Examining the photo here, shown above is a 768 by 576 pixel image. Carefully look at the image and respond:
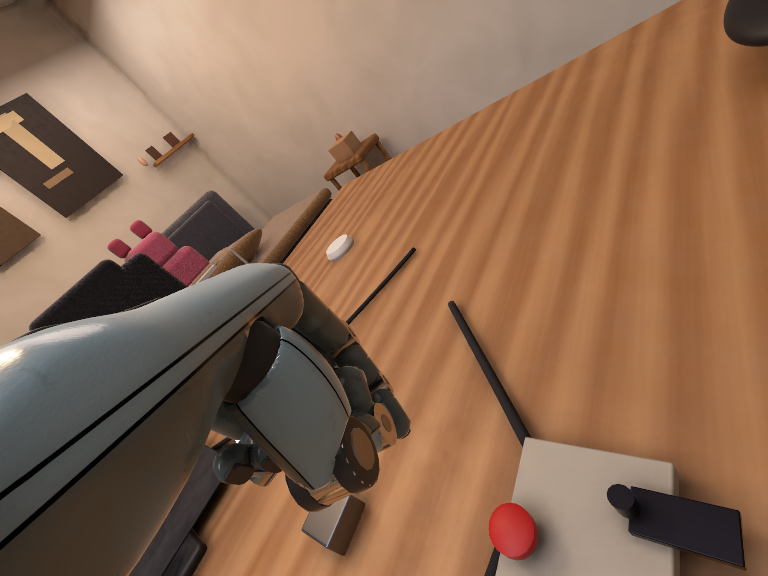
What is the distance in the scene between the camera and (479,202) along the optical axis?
739mm

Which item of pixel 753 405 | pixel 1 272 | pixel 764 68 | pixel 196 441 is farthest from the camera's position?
pixel 1 272

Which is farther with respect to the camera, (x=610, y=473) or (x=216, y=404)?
(x=610, y=473)

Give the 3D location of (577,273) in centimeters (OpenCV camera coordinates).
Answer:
(24.3, -1.8, 45.6)

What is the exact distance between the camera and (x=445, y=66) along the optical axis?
83.36 inches

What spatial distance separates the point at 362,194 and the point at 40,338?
1.326 meters

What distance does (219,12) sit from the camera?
245.3 centimetres

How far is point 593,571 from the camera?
0.806 ft

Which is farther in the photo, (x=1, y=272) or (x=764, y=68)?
(x=1, y=272)

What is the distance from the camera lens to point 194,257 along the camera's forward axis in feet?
8.053

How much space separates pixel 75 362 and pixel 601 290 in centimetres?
46.8

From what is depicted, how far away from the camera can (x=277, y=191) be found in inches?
145.72

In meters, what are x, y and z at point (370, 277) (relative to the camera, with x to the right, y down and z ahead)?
(-0.031, -0.024, 0.823)

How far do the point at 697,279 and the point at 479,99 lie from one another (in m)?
2.158

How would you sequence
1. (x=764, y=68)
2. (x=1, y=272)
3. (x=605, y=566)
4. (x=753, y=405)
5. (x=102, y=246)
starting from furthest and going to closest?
(x=102, y=246)
(x=1, y=272)
(x=764, y=68)
(x=753, y=405)
(x=605, y=566)

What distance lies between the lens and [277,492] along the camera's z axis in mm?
532

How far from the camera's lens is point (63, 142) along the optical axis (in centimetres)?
290.9

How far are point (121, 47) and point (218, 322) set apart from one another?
4.227 m

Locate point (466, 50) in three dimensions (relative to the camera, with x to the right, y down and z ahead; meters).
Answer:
(0.456, -1.314, 2.008)

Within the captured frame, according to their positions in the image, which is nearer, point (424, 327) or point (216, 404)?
point (216, 404)

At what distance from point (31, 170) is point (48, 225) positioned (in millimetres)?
416

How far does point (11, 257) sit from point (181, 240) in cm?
111.1

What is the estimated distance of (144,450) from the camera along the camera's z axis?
0.186 feet
